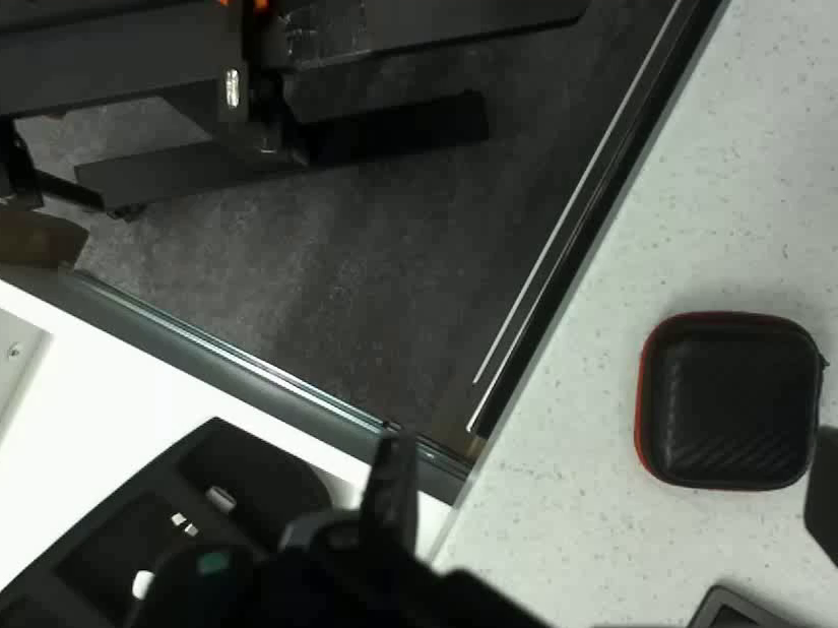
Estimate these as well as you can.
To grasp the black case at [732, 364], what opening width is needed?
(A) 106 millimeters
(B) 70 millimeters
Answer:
B
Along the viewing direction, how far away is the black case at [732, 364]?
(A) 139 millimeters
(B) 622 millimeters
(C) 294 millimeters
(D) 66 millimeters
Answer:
C
